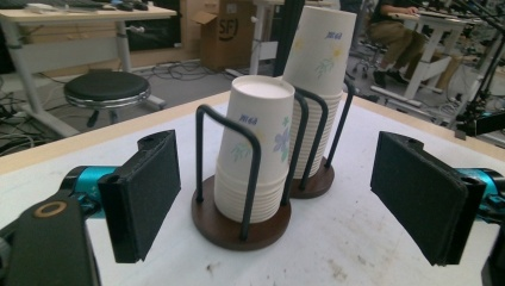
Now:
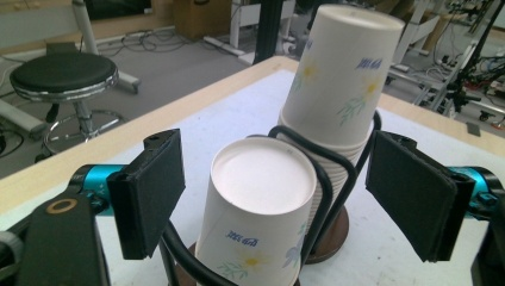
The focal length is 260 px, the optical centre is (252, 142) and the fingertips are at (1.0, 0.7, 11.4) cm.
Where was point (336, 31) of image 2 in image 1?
[312, 16]
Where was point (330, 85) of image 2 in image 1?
[310, 50]
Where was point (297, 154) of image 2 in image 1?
[286, 84]
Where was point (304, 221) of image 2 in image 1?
[286, 116]
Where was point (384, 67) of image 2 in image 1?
[344, 39]
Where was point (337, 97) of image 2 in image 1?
[314, 58]
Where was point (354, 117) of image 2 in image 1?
[327, 73]
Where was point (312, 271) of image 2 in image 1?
[301, 203]
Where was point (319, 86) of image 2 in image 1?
[304, 52]
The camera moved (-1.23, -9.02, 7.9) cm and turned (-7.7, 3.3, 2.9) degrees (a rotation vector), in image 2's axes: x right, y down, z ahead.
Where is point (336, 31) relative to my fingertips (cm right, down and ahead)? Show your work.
Same point in image 1: (312, 16)
Lens distortion: small
Corrected for the turn = (312, 16) rotated by (7.7, -3.3, -2.9) degrees = (293, -31)
Parallax in y = -31 - 31 = -62 px
Pixels from centre = -31 - 142 = -173 px
Depth = (focal length * move down - pixels from centre * move ahead) / parallax = (260 * (-9.02) - (-173) * 7.9) / (-62) = (-2345.2 - (-1366.7)) / (-62) = -978.5 / (-62) = 15.8 cm
Right of the camera = (x - centre x) * depth / focal length = (336 - 252) * 15.8 / 260 = 5.1 cm
Down from the camera = (y - centre y) * depth / focal length = (31 - 142) * 15.8 / 260 = -6.7 cm
From the fingertips = (right, down, depth) - fingertips = (5.1, -6.7, 15.8) - (1.0, 0.7, 11.4) = (4.1, -7.4, 4.4) cm
Would closing now pinch that exact spot? no
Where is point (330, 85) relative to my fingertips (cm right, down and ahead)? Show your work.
Same point in image 1: (310, 50)
Lens distortion: small
Corrected for the turn = (310, 50) rotated by (7.7, -3.3, -2.9) degrees = (292, 7)
Parallax in y = 7 - 85 = -78 px
Pixels from centre = 7 - 142 = -135 px
Depth = (focal length * move down - pixels from centre * move ahead) / parallax = (260 * (-9.02) - (-135) * 7.9) / (-78) = (-2345.2 - (-1066.5)) / (-78) = -1278.7 / (-78) = 16.4 cm
Right of the camera = (x - centre x) * depth / focal length = (330 - 252) * 16.4 / 260 = 4.9 cm
Down from the camera = (y - centre y) * depth / focal length = (85 - 142) * 16.4 / 260 = -3.6 cm
From the fingertips = (right, down, depth) - fingertips = (4.9, -3.6, 16.4) - (1.0, 0.7, 11.4) = (3.9, -4.3, 5.0) cm
Would closing now pinch that exact spot? no
